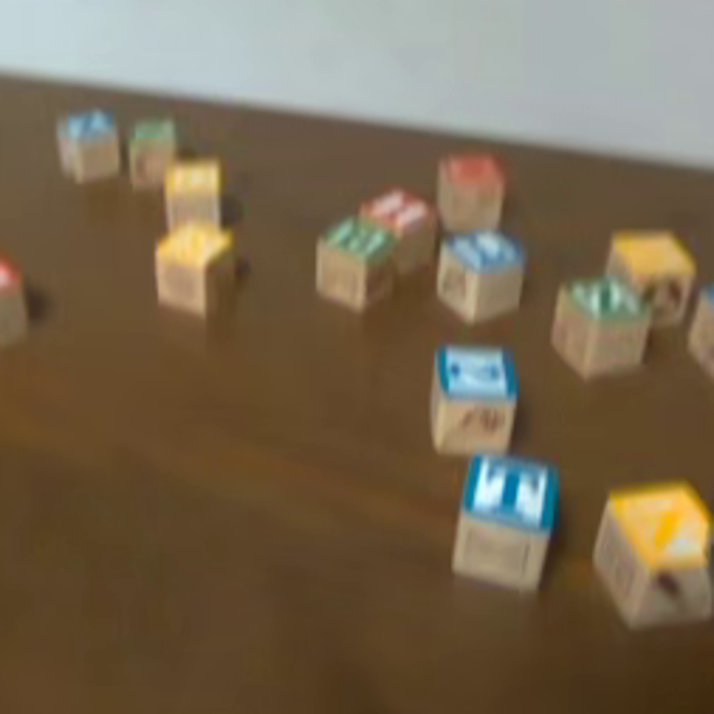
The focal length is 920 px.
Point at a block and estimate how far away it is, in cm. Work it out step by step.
Pixel: (509, 492)
Edges: (495, 583), (516, 458)
Size in the image = sqrt((516 - 495)**2 + (583 - 458)**2) = 127 px
True size ~ 4.4 cm
Distance from the camera = focal length * true size / size in the image = 920 * 4.4 / 127 = 31.9 cm
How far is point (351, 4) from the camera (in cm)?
60.7
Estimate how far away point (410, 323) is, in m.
0.44
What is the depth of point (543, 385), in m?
0.40
